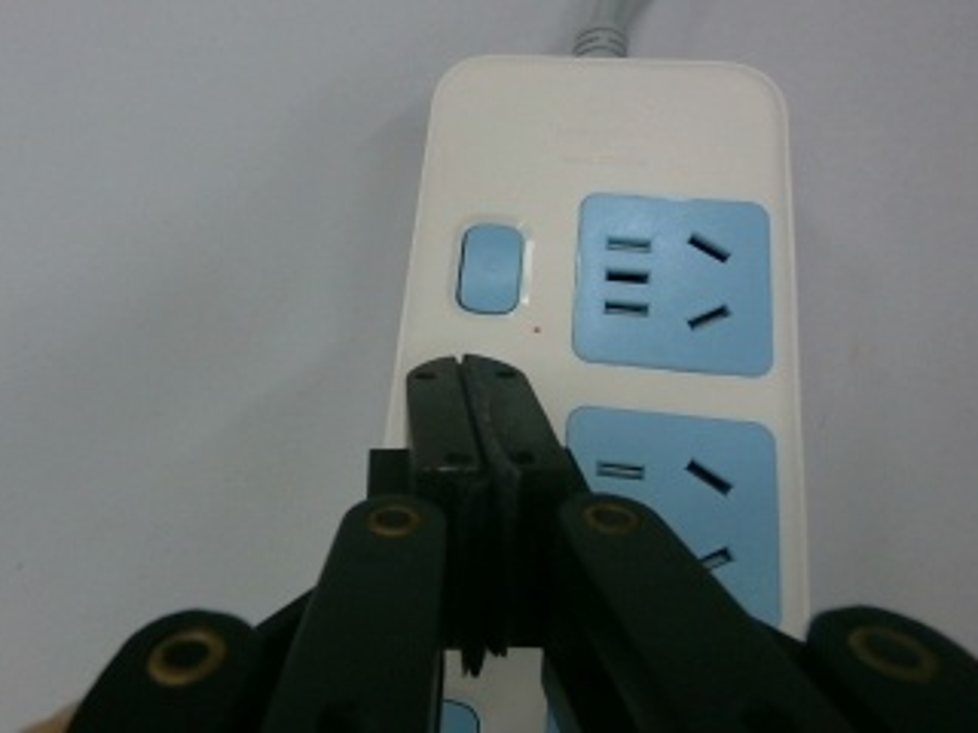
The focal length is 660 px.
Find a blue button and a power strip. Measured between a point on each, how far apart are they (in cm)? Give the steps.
Blue button: pixel (487, 273), depth ≈ 12.7 cm
Power strip: pixel (628, 138), depth ≈ 13.3 cm
Gap across the image ≈ 4.0 cm
Depth gap = 13.3 - 12.7 = 0.6 cm
Straight-line distance = √(gap across the image² + depth gap²) = √(4.0² + 0.6²) = 4.0 cm
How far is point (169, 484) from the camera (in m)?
0.150
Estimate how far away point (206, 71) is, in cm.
18.8
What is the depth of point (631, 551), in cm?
6.5
